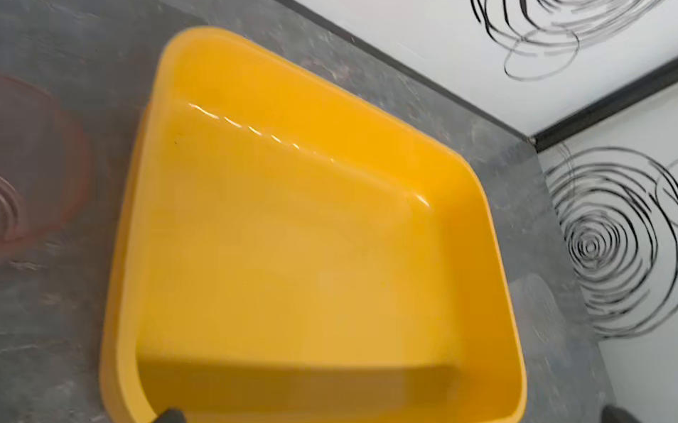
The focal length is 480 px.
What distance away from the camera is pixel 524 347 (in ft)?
1.934

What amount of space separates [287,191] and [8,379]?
0.679 ft

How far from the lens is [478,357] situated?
1.509 feet

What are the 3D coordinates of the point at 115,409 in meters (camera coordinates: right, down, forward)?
(-0.106, 0.088, 0.256)

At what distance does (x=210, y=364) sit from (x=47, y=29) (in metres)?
0.231

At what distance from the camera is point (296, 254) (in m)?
0.392

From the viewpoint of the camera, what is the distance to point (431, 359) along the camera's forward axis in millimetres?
458

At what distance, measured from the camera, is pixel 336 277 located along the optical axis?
414mm

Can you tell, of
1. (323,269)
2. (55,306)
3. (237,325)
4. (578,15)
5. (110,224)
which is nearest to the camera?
(55,306)

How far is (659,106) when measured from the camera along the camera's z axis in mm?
761

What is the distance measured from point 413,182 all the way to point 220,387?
277 millimetres

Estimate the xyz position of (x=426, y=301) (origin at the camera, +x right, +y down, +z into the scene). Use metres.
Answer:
(0.091, 0.084, 0.483)

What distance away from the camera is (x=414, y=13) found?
0.596 meters

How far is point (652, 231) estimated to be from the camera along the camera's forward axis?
2.454 feet

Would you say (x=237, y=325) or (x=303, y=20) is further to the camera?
(x=303, y=20)

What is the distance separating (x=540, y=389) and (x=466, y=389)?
0.600 ft

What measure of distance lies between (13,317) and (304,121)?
0.745 ft

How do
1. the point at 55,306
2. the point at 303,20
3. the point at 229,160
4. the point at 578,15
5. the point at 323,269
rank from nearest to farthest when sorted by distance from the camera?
1. the point at 55,306
2. the point at 229,160
3. the point at 323,269
4. the point at 303,20
5. the point at 578,15

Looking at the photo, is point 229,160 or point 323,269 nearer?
point 229,160

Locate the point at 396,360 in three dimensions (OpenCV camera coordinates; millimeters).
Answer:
(53, 120, 429)

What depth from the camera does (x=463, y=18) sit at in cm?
61.4

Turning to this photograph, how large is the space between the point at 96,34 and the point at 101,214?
0.417 feet

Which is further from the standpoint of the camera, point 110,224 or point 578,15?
point 578,15
